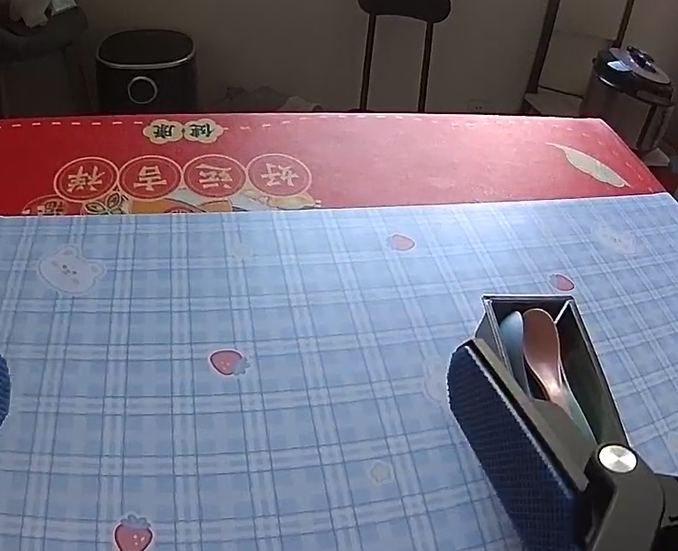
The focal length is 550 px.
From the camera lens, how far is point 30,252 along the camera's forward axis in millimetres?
456

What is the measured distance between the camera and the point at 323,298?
1.597 feet

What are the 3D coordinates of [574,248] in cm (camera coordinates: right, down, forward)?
(27.6, -2.2, 59.4)

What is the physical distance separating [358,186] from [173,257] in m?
0.232

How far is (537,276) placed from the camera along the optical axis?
55.0 cm

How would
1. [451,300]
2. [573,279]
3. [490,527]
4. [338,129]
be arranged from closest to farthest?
[490,527] → [451,300] → [573,279] → [338,129]

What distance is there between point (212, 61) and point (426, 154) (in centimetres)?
85.6

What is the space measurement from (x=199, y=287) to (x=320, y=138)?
295mm

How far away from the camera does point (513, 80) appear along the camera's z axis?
5.263 ft

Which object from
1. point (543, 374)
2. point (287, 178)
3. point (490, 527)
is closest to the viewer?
point (490, 527)

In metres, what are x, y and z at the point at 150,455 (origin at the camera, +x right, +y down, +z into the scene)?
(-0.125, 0.130, 0.351)

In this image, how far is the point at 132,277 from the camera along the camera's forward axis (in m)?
0.462

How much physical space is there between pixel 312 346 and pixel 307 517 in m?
0.149

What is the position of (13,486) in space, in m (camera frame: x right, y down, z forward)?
(-0.210, 0.155, 0.306)

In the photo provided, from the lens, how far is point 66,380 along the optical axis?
0.376 meters

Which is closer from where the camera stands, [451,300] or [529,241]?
[451,300]

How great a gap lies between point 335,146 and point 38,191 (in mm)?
362

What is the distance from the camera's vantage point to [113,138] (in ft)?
2.000

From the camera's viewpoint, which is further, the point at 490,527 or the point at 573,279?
the point at 573,279

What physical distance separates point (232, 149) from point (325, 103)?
915 millimetres

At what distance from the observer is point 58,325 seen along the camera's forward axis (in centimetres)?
40.9

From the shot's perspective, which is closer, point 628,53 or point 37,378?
point 37,378

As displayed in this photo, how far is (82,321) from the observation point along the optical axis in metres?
0.417
